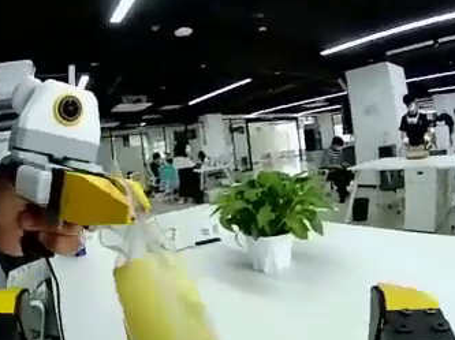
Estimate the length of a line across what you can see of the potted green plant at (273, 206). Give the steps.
True span: about 24.4 cm
Edge pixels: (248, 174), (298, 238)
Span in the image = sqrt((298 - 248)^2 + (238 - 174)^2) = 81 px
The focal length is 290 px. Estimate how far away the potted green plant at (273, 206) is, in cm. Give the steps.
Distance = focal length * true span / span in the image = 290 * 24.4 / 81 = 87.4 cm
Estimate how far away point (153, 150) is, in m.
6.197
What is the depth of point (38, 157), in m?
0.208
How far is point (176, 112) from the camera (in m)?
6.158
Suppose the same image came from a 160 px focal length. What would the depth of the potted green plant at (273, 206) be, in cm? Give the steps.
Distance = focal length * true span / span in the image = 160 * 24.4 / 81 = 48.2 cm
